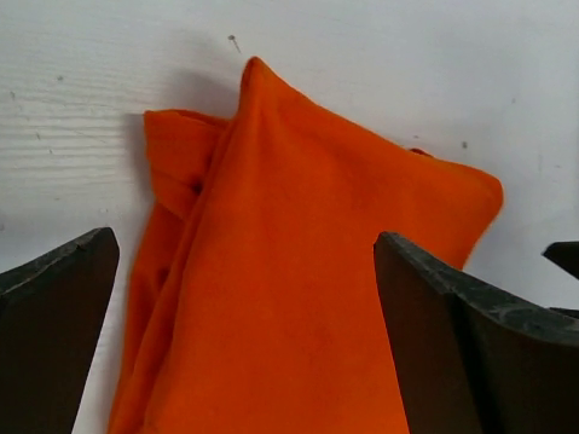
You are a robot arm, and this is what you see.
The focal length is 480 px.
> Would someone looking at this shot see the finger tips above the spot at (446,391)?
Yes
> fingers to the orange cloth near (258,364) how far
Around 10.3 cm
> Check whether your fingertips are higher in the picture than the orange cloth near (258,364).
Yes
